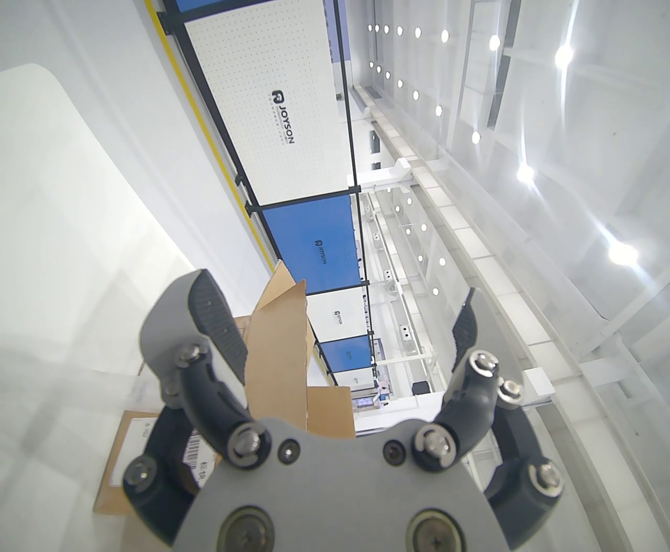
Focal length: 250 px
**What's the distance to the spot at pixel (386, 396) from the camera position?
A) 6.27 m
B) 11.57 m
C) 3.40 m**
A) 6.27 m

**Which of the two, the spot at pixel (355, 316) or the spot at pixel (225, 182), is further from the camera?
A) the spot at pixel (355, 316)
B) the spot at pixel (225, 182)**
A) the spot at pixel (355, 316)

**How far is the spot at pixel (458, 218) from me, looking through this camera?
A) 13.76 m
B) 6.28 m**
B) 6.28 m

